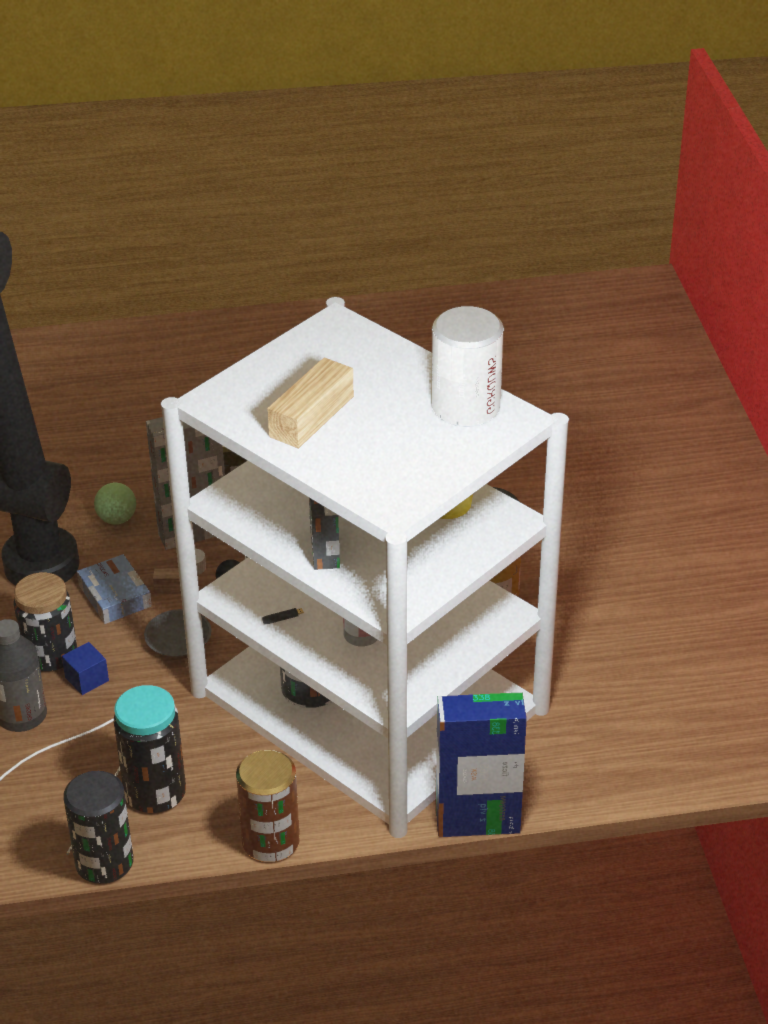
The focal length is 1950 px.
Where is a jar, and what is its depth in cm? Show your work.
Pixel: (149, 749)
Opposite edges: (118, 752), (181, 745)
Span in pixels = √((181 - 118)² + (752 - 745)²) = 63 px
Actual span ≈ 7.2 cm
Depth = focal length · actual span / span in pixels = 1950 · 7.2 / 63 = 222.9 cm
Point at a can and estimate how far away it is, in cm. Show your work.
Pixel: (98, 826)
Opposite edges: (69, 832), (128, 822)
Span in pixels = √((128 - 69)² + (832 - 822)²) = 60 px
Actual span ≈ 6.5 cm
Depth = focal length · actual span / span in pixels = 1950 · 6.5 / 60 = 211.2 cm
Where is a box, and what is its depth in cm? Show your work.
Pixel: (480, 764)
Opposite edges: (436, 764), (523, 764)
Span in pixels = 523 - 436 = 87 px
Actual span ≈ 9.7 cm
Depth = focal length · actual span / span in pixels = 1950 · 9.7 / 87 = 217.4 cm
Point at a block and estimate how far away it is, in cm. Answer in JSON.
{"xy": [166, 581], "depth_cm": 253.7}
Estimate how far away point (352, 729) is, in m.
2.343
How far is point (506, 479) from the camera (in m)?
2.722
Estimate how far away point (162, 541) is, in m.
2.624
